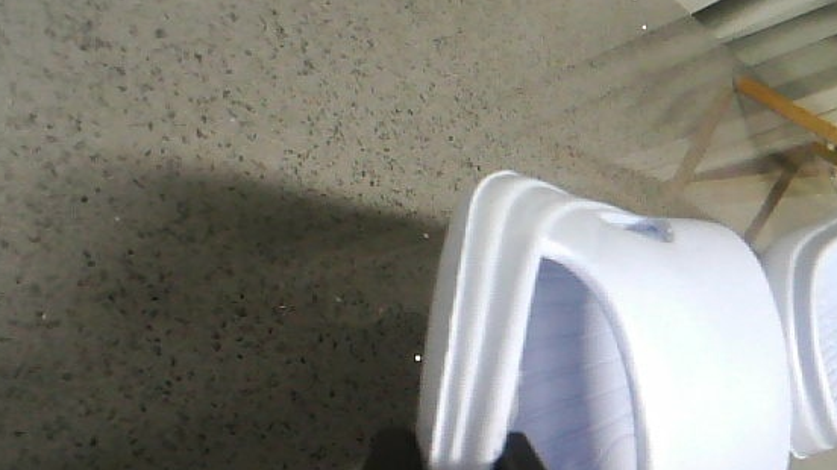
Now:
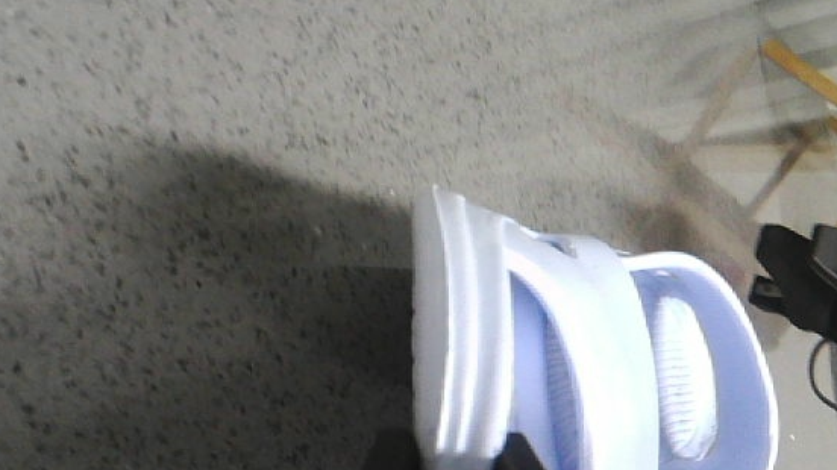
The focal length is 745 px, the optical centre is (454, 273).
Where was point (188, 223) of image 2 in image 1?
[229, 305]
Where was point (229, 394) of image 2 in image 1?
[274, 452]
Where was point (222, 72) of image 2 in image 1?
[248, 171]
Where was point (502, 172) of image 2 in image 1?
hidden
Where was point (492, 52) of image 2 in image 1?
[480, 123]
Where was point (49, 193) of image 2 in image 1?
[116, 291]
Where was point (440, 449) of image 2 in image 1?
moved
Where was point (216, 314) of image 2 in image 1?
[257, 382]
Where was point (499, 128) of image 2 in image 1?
hidden
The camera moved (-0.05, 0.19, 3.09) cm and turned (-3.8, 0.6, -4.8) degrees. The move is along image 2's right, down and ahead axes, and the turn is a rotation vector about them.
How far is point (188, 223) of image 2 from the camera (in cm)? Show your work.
Same point in image 1: (229, 305)
Lens distortion: small
Without the rotation = (229, 305) rotated by (3.8, -0.6, 4.8) degrees = (221, 236)
Disparity in x = 221 - 188 = 33 px
Pixels from centre = 221 - 454 = -233 px
Depth = (focal length * move right - pixels from centre * move ahead) / disparity = (745 * (-0.05) - (-233) * 3.09) / 33 = (-37.25 - (-719.97)) / 33 = 682.72 / 33 = 20.7 cm
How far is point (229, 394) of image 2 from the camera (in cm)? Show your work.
Same point in image 1: (274, 452)
Lens distortion: small
Without the rotation = (274, 452) rotated by (3.8, -0.6, 4.8) degrees = (256, 385)
Disparity in x = 256 - 229 = 27 px
Pixels from centre = 256 - 454 = -198 px
Depth = (focal length * move right - pixels from centre * move ahead) / disparity = (745 * (-0.05) - (-198) * 3.09) / 27 = (-37.25 - (-611.82)) / 27 = 574.57 / 27 = 21.3 cm
